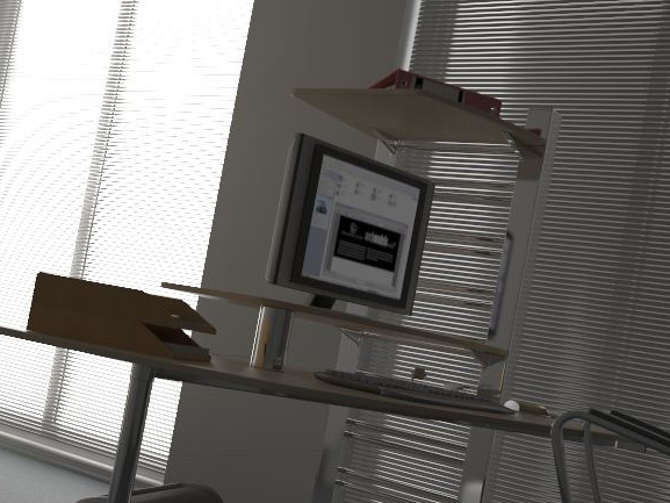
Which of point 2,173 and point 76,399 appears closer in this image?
point 76,399

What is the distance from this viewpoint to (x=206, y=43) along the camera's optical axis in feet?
16.3

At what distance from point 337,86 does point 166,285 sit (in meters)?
2.14

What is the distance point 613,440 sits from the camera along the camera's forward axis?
2.57 metres

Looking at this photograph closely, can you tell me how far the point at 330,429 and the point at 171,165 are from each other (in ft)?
7.11

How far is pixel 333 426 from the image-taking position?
310 centimetres

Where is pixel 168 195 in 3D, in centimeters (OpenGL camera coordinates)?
(-82, 27, -504)

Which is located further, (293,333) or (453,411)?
(293,333)

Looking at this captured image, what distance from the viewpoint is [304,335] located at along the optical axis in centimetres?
425

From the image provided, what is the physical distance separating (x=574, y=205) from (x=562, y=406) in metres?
0.73

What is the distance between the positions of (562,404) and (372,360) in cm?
80

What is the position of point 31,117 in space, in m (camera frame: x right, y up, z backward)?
(-1.69, 0.75, -5.70)

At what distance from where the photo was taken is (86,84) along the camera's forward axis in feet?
17.6

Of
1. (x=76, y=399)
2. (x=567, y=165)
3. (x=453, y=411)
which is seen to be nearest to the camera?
(x=453, y=411)

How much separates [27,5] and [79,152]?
39.4 inches

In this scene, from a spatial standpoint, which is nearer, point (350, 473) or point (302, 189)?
point (302, 189)

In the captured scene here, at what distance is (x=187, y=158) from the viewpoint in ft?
16.0

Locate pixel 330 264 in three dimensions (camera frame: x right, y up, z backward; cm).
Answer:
(-1, -3, -261)

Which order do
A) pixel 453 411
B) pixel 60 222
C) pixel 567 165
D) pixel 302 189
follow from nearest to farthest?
1. pixel 453 411
2. pixel 302 189
3. pixel 567 165
4. pixel 60 222

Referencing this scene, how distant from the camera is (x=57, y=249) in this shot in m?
5.41

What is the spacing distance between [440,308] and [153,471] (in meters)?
1.59

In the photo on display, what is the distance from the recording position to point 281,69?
4.56 m

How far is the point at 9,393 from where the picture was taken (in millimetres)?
5249
